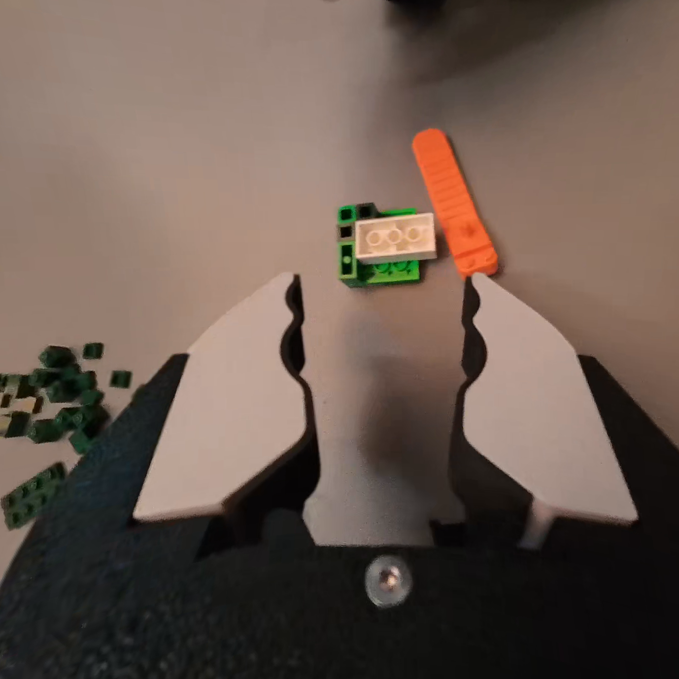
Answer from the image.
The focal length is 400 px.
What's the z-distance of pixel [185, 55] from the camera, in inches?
About 9 inches.
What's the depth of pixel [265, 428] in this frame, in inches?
About 3 inches.
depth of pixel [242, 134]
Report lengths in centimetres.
About 20 centimetres.
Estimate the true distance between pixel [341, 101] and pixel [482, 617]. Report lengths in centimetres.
About 21 centimetres.
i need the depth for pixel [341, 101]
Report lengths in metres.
About 0.19 metres.
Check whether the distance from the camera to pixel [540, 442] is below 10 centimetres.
Yes.
